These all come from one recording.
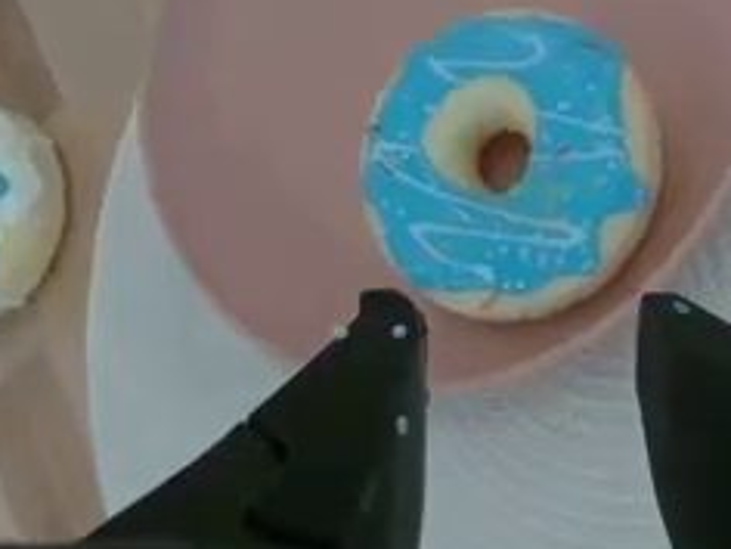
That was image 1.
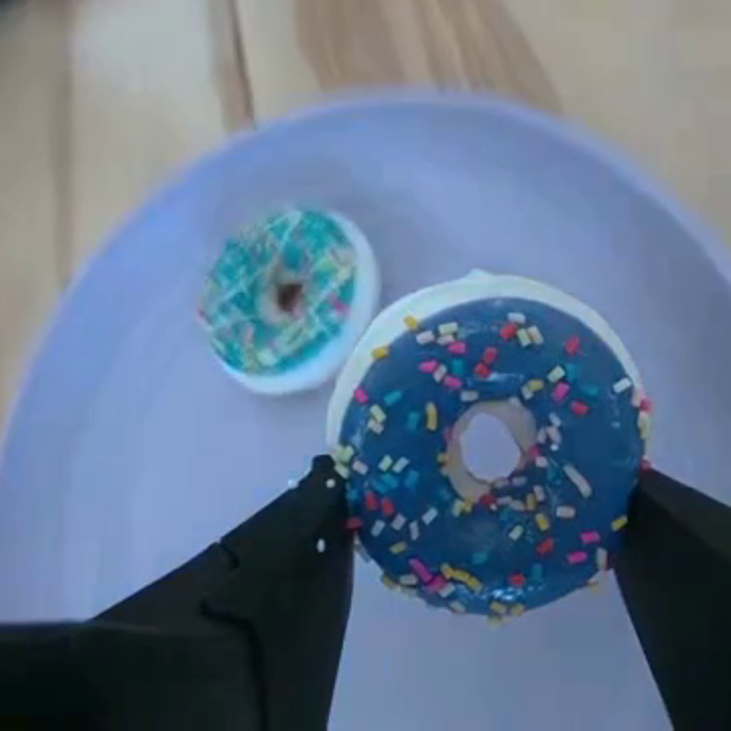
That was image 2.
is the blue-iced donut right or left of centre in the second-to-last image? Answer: right
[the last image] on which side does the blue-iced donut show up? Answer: right
